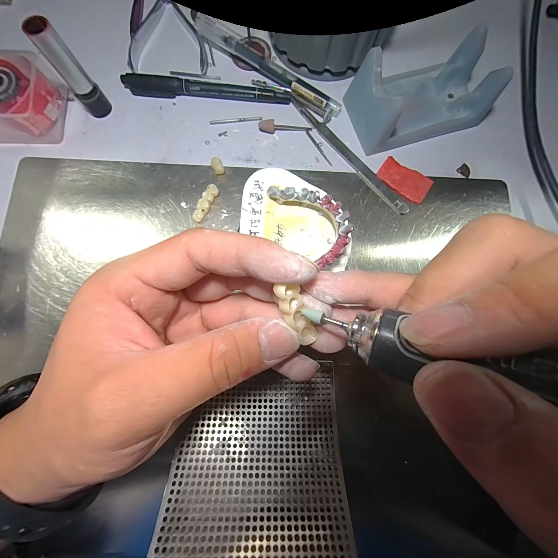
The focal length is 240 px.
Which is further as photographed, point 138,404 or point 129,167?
point 129,167

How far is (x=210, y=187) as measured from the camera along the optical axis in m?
0.188

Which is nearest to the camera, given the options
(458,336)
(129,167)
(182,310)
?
(458,336)

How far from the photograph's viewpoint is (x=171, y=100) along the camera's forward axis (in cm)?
20.9

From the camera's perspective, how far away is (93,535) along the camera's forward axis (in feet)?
0.513

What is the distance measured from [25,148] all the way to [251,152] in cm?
18.4

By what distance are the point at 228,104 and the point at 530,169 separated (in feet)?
0.872

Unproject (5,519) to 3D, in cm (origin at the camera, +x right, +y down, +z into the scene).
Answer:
(-10.7, 9.4, 9.5)

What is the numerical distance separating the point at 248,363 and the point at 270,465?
0.309 feet

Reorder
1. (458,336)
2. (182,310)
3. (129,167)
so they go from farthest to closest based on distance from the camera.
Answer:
(129,167) > (182,310) > (458,336)

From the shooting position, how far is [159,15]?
0.735ft

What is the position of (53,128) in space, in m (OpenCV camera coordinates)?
(-0.183, -0.122, 0.198)

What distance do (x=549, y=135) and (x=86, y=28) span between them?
0.452 metres

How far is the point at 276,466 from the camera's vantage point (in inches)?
5.57

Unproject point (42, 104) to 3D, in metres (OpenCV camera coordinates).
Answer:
(-0.180, -0.133, 0.185)

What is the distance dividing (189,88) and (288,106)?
0.275 feet

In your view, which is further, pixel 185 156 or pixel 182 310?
pixel 185 156

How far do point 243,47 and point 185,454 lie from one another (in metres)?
0.305

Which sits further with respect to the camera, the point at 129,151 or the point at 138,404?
the point at 129,151

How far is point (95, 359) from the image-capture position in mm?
85

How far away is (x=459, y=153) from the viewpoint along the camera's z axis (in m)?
0.211

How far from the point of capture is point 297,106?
210mm

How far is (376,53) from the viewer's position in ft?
0.570
